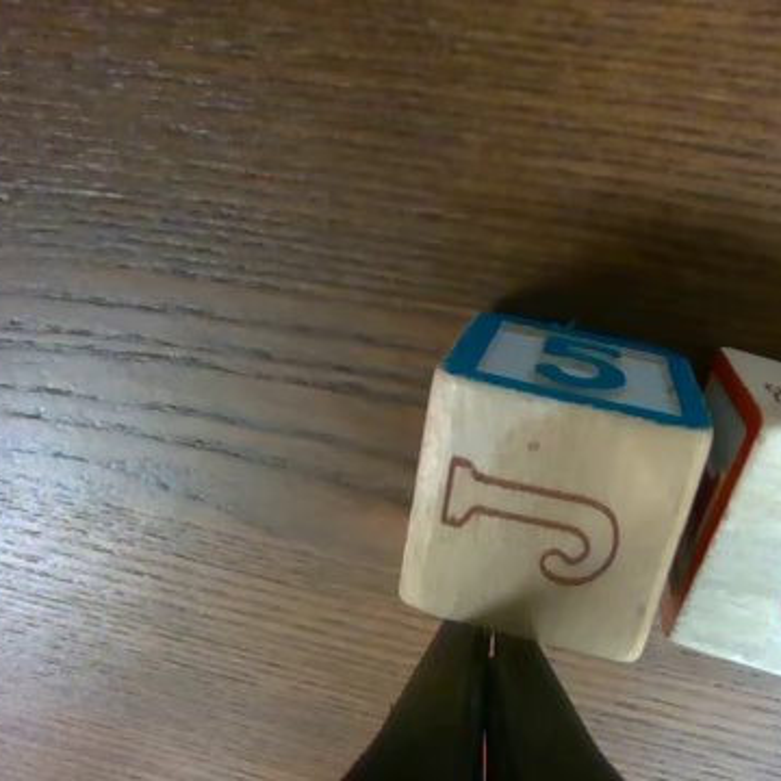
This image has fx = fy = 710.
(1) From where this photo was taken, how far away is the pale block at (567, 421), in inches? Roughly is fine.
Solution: around 3 inches
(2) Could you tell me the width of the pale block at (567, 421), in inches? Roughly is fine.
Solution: around 1 inch
